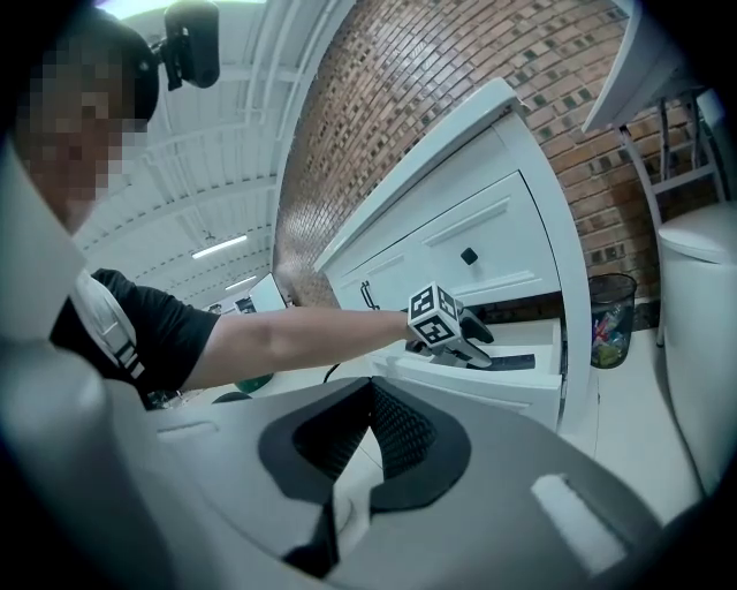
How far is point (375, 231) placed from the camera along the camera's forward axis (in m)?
0.52

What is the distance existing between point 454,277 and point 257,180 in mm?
3495

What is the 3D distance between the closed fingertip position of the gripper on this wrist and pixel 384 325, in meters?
0.21

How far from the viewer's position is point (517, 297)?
0.28 meters

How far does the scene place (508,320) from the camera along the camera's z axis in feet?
2.30

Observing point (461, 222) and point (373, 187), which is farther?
point (373, 187)

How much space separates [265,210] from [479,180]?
13.127 ft

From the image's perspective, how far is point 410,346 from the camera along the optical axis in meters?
0.38

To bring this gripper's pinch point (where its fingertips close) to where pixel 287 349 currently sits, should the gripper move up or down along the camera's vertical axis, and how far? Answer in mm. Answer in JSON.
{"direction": "down", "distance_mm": 40}

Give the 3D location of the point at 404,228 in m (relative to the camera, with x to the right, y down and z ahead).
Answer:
(0.093, -0.168, 0.436)

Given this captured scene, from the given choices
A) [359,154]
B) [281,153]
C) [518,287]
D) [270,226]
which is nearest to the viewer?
[518,287]

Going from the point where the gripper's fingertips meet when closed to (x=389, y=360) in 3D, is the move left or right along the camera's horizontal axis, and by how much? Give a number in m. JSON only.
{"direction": "right", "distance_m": 0.050}

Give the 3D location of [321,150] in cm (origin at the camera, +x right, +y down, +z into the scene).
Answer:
(-43.5, -130.4, 130.2)

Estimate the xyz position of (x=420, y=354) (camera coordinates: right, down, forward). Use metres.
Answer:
(0.114, 0.137, 0.366)

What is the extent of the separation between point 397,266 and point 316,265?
551 millimetres

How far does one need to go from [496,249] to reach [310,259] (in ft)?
7.87

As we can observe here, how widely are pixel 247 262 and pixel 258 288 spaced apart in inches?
45.41

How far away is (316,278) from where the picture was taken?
2.47 meters

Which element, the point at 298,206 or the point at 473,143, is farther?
the point at 298,206

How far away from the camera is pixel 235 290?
4.54m

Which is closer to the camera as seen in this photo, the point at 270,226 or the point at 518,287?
the point at 518,287

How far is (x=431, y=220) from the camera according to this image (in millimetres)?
371

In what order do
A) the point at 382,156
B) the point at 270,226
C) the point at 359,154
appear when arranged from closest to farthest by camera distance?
the point at 382,156, the point at 359,154, the point at 270,226

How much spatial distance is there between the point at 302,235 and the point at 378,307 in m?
2.10

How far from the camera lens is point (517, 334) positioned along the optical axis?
344 mm

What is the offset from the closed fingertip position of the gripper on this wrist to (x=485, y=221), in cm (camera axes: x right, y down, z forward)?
(22.9, -18.9, 17.8)

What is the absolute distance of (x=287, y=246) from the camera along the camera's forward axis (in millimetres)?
3154
